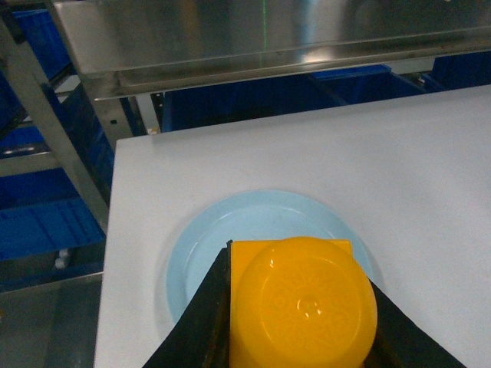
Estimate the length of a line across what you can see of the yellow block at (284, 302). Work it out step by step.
True size ≈ 3.2 cm
Edge pixels: (231, 302), (376, 302)
Size in the image = 376 − 231 = 145 px
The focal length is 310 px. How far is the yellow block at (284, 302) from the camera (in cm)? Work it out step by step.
Distance = focal length × true size / size in the image = 310 × 3.2 / 145 = 6.8 cm
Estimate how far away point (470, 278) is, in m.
0.283
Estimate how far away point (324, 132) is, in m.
0.433
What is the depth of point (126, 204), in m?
0.348
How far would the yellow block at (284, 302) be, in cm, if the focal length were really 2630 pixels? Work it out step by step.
Distance = focal length × true size / size in the image = 2630 × 3.2 / 145 = 58.0 cm
